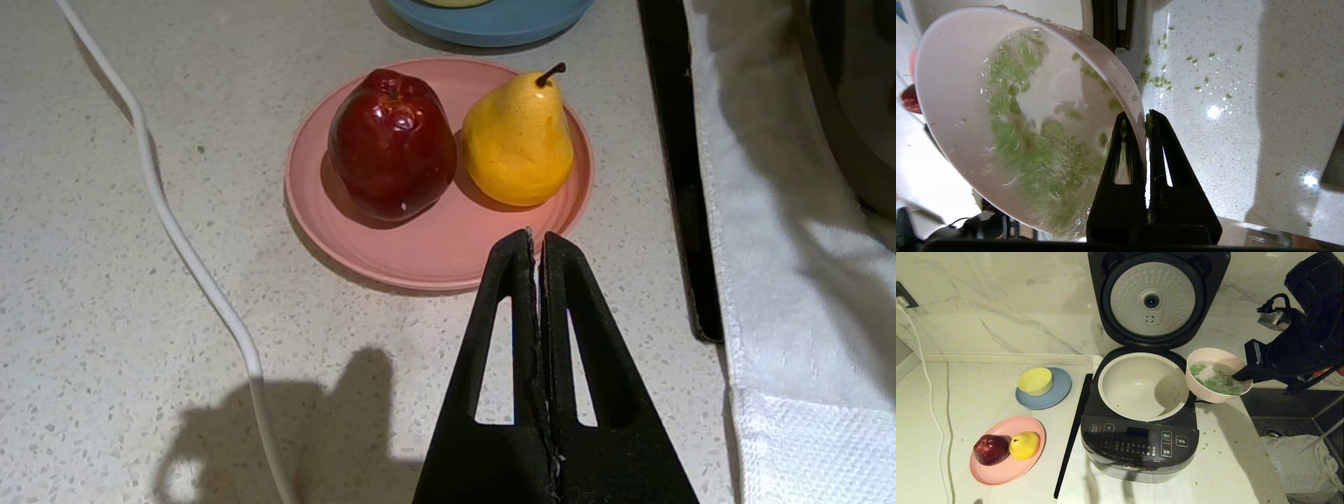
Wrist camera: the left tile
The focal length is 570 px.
To pick up the yellow pear located at (518, 137), how wide is it across?
6.5cm.

To pick up the red apple located at (390, 142), how wide is it across?
7.7cm.

nearer the camera? the red apple located at (390, 142) or the flat pink plate located at (438, 244)
The red apple.

At what distance from the camera does the yellow pear located at (518, 137) appear?
33.1cm.

